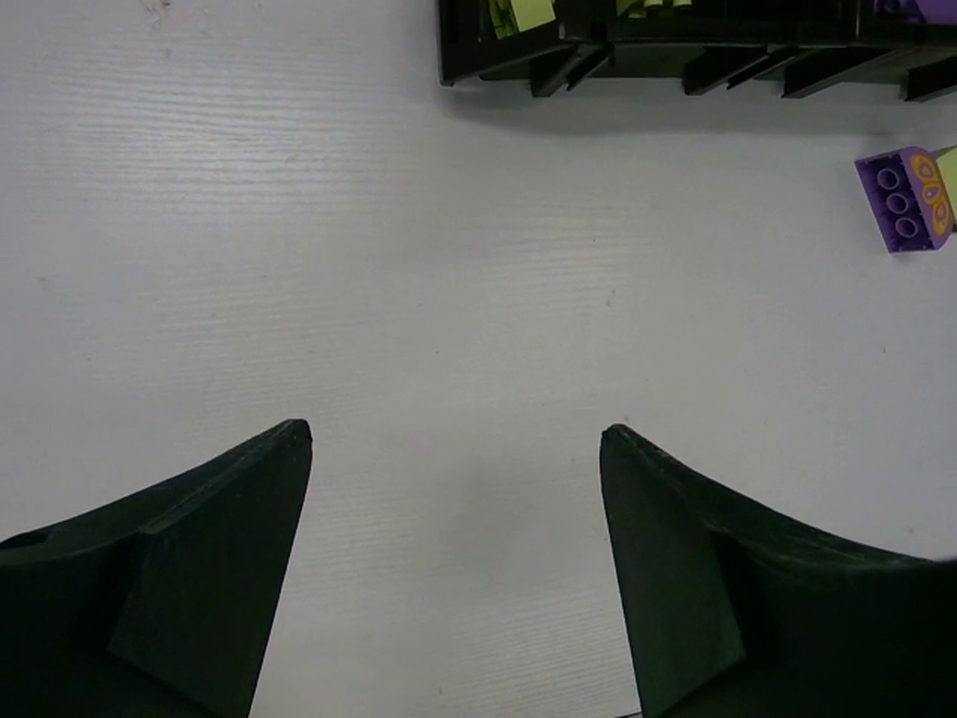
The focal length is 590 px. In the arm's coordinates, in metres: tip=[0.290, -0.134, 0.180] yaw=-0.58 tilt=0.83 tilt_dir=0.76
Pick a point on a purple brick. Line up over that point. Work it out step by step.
Purple brick: pixel (902, 180)
Spot straight below the gripper: (387, 374)
Gap right in the picture: about 0.292 m
Gap up in the picture: about 0.110 m
Picture right, in the arm's axes = (cos(yaw), sin(yaw)) = (cos(-0.58), sin(-0.58)) = (0.836, -0.548)
Picture up, in the arm's axes = (-sin(yaw), cos(yaw)) = (0.548, 0.836)
Move = gap right * picture right + gap up * picture up = 0.292 * (0.836, -0.548) + 0.110 * (0.548, 0.836) = (0.304, -0.068) m
Target = tip + move = (0.290, -0.134) + (0.304, -0.068) = (0.594, -0.202) m
Length of the move = sqrt(0.304^2 + (-0.068)^2) = 0.312 m
Already lined up (within 0.02 m)? 0.312 >= 0.02, so no
